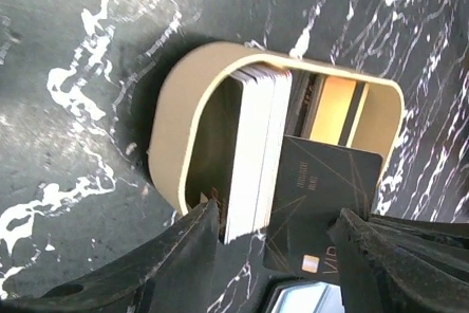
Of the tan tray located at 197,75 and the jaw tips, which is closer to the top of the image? the tan tray located at 197,75
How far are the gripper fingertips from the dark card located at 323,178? around 7.0 cm
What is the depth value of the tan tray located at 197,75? around 19.5 cm
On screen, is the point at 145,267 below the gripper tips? yes
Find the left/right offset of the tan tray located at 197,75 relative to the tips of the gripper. 3.8 cm to the left
